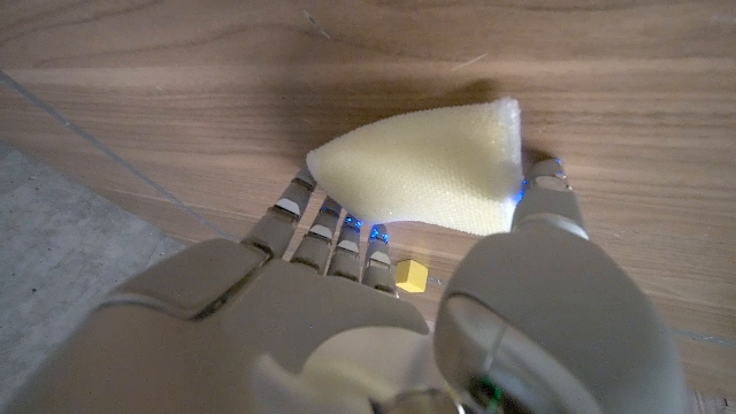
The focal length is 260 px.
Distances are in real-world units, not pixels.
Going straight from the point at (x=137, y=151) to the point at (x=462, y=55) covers 30.0 cm.
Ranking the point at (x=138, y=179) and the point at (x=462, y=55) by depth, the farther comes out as the point at (x=138, y=179).
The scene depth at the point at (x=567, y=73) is 9.3 cm.
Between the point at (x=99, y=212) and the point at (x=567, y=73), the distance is 64.5 cm.
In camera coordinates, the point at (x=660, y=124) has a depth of 9.9 cm.
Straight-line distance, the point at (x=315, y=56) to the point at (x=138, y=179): 32.6 cm.
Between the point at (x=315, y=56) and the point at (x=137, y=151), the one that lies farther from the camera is the point at (x=137, y=151).
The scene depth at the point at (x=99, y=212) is 44.0 cm.
